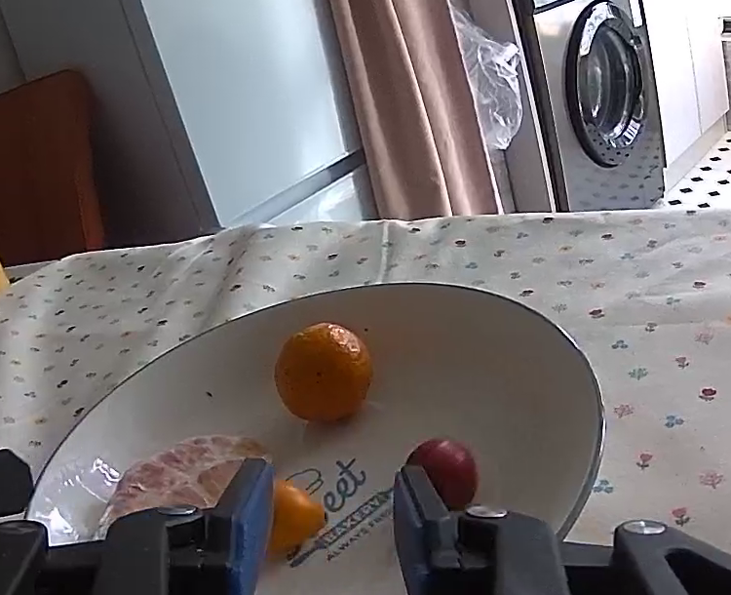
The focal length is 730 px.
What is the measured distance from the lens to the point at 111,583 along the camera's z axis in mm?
73

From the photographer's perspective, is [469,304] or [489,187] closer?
[469,304]

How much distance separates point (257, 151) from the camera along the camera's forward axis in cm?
109.3

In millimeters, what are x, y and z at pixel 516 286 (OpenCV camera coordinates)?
(78, -6, 372)

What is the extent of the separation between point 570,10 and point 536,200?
47.4cm

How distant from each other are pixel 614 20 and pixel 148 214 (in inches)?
51.49

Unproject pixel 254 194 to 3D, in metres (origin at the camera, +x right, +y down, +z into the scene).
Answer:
(-0.169, -0.158, 1.099)

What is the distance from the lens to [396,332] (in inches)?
12.04

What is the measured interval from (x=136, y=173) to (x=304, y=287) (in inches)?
30.58

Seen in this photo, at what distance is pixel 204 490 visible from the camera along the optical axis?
0.828 feet

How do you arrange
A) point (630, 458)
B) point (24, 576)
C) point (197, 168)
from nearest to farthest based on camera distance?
1. point (24, 576)
2. point (630, 458)
3. point (197, 168)

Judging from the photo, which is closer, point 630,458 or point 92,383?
point 630,458

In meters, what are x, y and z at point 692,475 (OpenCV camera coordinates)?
(0.111, 0.059, 0.222)

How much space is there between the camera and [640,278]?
0.34 metres

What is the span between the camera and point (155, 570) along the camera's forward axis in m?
0.08

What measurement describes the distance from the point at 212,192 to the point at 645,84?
4.526ft

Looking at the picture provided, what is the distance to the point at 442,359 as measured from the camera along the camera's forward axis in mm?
289

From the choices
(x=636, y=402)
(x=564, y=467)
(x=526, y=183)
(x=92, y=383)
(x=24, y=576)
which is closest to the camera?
(x=24, y=576)

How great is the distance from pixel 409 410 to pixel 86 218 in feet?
2.93

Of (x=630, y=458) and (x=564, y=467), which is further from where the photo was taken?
(x=630, y=458)

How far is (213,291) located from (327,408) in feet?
0.68

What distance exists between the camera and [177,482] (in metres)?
0.26

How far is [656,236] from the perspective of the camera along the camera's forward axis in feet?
1.25
